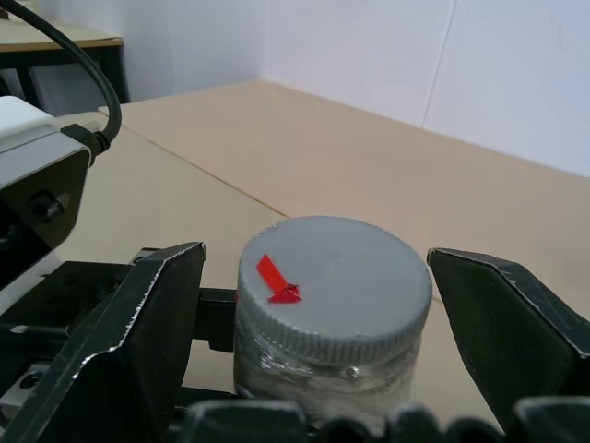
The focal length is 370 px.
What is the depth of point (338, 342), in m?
0.072
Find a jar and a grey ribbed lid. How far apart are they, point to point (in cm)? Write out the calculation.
Jar: pixel (333, 348), depth ≈ 7.2 cm
Grey ribbed lid: pixel (365, 285), depth ≈ 8.3 cm
Offset in the image plane ≈ 1.4 cm
Depth offset = 8.3 − 7.2 = 1.1 cm
Straight-line distance = √(offset in the image plane² + depth offset²) = √(1.4² + 1.1²) = 1.8 cm
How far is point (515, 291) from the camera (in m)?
0.068
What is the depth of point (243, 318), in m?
0.083
